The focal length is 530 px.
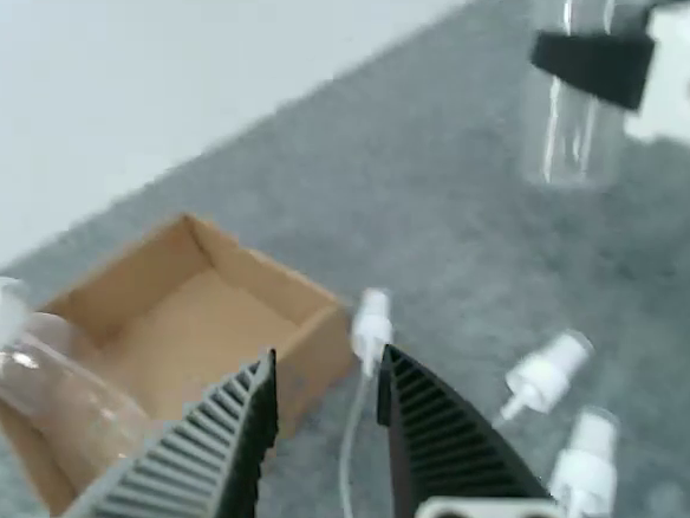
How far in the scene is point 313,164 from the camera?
1.699 feet

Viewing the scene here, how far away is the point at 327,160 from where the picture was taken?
0.517 m

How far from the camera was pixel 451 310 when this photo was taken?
1.094ft

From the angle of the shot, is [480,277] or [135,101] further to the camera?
[135,101]

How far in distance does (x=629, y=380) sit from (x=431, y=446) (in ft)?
0.728

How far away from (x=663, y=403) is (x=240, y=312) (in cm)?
26.4

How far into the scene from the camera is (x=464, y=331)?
31.9cm

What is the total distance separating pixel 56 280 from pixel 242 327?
0.792 feet

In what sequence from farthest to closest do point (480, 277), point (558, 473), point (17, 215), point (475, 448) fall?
1. point (17, 215)
2. point (480, 277)
3. point (558, 473)
4. point (475, 448)

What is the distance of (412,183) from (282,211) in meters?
0.117

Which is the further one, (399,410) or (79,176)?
(79,176)

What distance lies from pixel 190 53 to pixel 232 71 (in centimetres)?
4.9

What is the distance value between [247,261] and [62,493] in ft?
0.566

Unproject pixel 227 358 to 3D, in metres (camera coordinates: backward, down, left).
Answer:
(-0.358, 0.068, 0.080)

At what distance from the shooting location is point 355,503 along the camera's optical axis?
0.264m

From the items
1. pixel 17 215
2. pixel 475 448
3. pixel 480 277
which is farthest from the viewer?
pixel 17 215

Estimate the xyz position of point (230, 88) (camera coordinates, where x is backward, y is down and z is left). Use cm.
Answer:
(-59.2, -18.9, 12.6)

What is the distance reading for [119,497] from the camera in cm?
8.0

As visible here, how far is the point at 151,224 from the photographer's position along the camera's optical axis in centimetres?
52.0

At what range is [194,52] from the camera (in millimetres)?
551

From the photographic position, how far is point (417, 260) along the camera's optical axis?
37.4cm

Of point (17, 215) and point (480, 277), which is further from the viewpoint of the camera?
point (17, 215)

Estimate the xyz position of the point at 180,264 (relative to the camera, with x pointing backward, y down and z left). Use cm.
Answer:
(-41.1, 0.4, 12.8)
